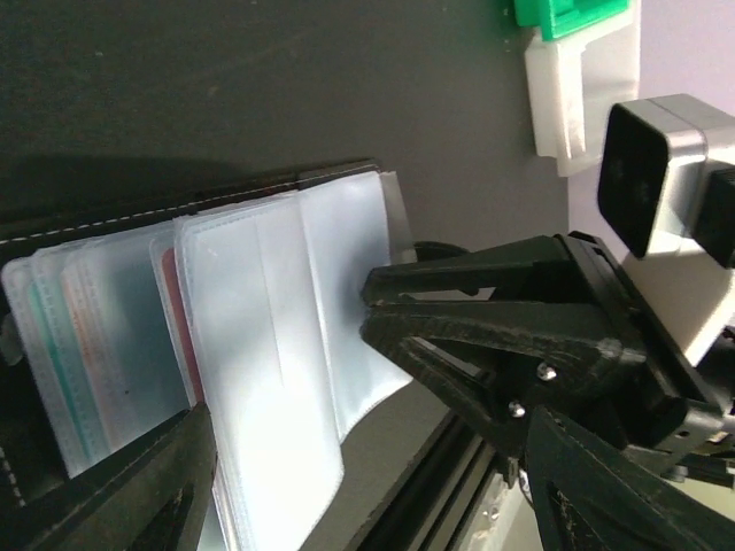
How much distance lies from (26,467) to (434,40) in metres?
0.247

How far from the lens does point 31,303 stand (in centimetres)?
8.8

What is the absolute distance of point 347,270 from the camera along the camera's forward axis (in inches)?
6.59

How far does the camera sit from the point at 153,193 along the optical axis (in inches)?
4.44

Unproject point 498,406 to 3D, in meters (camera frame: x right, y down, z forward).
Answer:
(0.048, 0.047, 0.166)

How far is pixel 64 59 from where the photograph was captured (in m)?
0.095

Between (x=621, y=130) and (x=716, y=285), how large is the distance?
57mm

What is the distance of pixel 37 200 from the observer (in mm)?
92

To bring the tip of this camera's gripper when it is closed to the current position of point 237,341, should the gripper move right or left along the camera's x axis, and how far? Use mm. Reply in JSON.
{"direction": "left", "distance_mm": 31}

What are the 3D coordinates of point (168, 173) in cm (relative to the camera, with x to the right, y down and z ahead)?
(-5.2, -2.7, 11.6)

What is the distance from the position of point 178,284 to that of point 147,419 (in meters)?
0.034

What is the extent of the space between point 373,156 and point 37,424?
0.493 ft

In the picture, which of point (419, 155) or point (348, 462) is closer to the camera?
point (348, 462)

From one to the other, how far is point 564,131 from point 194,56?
0.350m

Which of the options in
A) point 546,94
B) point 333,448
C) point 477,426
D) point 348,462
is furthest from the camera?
point 546,94

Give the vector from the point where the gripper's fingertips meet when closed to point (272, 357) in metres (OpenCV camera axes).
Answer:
(-0.025, -0.013, 0.019)

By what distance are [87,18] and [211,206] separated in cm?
5.0

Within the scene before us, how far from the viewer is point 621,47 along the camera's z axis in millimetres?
467

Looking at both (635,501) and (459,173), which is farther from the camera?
(459,173)

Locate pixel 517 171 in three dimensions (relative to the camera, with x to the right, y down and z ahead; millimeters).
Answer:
(127, -92, 384)

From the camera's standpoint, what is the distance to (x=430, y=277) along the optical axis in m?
0.174

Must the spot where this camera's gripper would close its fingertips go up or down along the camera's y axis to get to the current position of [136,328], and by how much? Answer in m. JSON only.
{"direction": "up", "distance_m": 0.022}

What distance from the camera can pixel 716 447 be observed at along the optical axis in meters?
0.171

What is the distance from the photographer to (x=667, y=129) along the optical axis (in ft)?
0.417

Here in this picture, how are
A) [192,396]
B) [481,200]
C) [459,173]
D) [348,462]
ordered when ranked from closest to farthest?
[192,396] < [348,462] < [459,173] < [481,200]

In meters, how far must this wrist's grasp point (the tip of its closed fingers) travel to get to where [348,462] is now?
0.103
